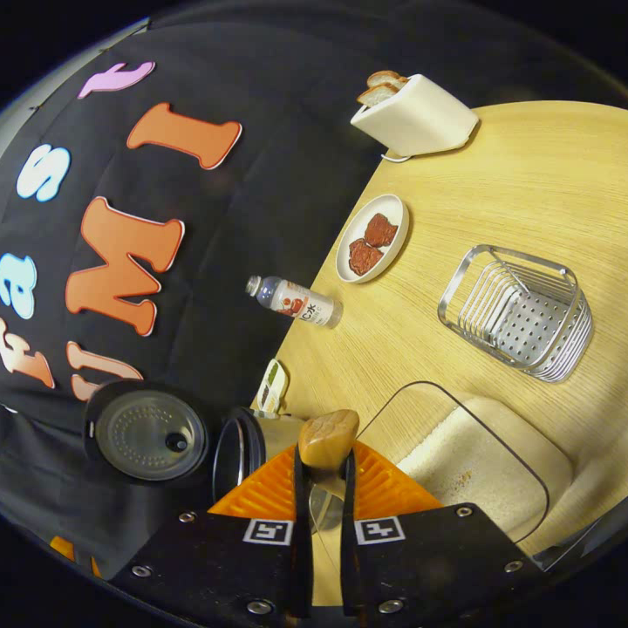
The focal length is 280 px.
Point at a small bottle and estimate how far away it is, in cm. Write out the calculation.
Position in the image: (295, 303)
Edge pixels: (248, 282), (339, 319)
Span in pixels = √((339 − 248)² + (319 − 282)²) = 98 px
Physical span ≈ 19.0 cm
Depth = focal length × physical span ÷ span in pixels = 280 × 19.0 ÷ 98 = 54.3 cm
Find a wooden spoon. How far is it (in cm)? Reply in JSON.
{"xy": [326, 436], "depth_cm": 10.1}
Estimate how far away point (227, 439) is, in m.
0.421
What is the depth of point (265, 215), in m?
0.662
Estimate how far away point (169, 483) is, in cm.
36.2
